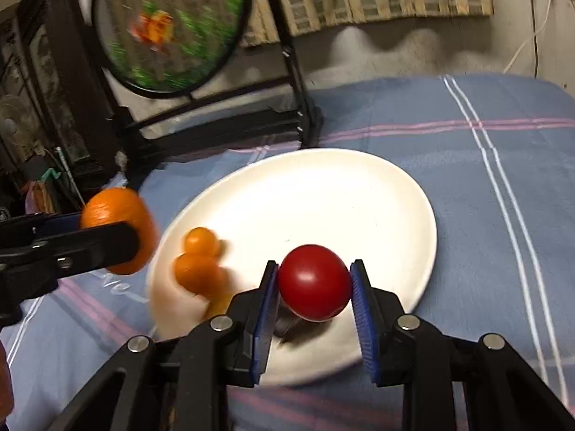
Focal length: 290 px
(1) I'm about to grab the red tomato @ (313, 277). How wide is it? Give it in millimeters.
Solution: 31mm wide.
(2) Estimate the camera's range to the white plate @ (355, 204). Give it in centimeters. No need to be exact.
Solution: 27cm.
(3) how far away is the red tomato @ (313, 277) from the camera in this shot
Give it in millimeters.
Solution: Estimated at 105mm.
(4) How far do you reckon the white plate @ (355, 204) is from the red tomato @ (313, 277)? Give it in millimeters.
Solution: Approximately 172mm.
